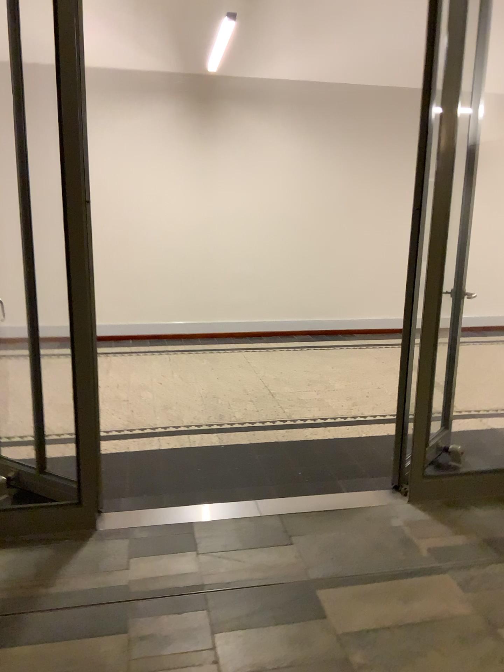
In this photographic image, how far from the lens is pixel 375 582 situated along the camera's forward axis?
2.37 meters

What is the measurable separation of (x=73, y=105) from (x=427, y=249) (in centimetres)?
181

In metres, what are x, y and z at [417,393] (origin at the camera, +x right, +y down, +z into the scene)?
(0.87, 0.34, 2.92)

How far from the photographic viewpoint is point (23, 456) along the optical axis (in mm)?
3424

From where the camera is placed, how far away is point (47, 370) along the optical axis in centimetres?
350

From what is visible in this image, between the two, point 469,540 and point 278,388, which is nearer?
point 469,540

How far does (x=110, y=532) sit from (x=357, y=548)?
117 centimetres

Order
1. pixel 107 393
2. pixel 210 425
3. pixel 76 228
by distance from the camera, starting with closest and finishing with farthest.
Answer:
1. pixel 76 228
2. pixel 210 425
3. pixel 107 393

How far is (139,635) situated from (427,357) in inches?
74.2

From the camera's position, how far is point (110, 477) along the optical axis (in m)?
3.17

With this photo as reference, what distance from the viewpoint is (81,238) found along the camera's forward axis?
2.47 m

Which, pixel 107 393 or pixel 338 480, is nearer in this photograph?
pixel 338 480

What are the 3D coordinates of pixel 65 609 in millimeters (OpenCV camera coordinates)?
(-715, 1082, 2154)

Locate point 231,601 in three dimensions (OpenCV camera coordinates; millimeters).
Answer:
(-79, 1083, 2219)

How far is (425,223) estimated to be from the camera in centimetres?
282

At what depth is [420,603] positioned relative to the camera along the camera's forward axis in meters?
2.26

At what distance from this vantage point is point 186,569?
94.6 inches

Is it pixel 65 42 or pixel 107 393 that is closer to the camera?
pixel 65 42

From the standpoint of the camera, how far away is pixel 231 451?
3.60m

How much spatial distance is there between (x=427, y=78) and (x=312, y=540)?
7.50 feet

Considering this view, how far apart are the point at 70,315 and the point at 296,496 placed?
1539 millimetres

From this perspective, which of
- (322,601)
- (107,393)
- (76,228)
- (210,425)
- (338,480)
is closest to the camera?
(322,601)

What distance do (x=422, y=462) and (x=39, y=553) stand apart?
1.96 meters
